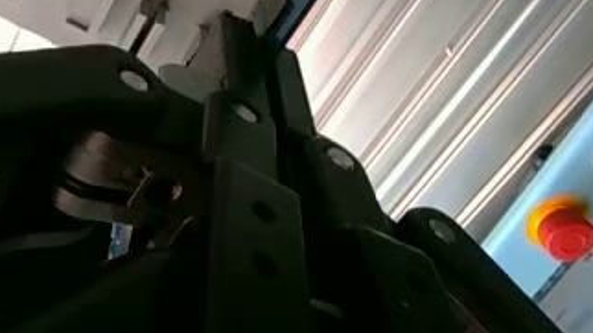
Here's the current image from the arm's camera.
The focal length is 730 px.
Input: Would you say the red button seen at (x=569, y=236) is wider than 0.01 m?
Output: yes
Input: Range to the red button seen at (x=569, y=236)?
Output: 15.7 in
